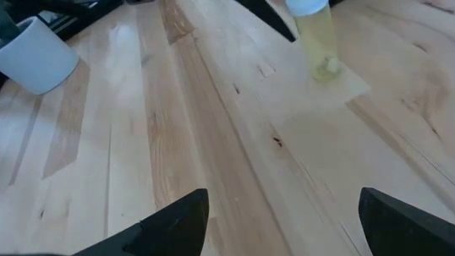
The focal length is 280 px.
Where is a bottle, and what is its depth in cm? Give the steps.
Pixel: (311, 29)
Opposite edges: (301, 42), (334, 30)
Size in pixels = sqrt((334 - 301)^2 + (42 - 30)^2) = 35 px
Actual size: about 2.3 cm
Distance from the camera = focal length * actual size / size in pixels = 280 * 2.3 / 35 = 18.4 cm
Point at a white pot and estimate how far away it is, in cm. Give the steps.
Pixel: (35, 59)
Opposite edges: (11, 79), (53, 34)
Size in pixels = sqrt((53 - 11)^2 + (79 - 34)^2) = 62 px
Actual size: about 9.1 cm
Distance from the camera = focal length * actual size / size in pixels = 280 * 9.1 / 62 = 41.1 cm
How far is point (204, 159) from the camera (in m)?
0.211
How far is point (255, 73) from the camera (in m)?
0.246
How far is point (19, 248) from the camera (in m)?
0.237
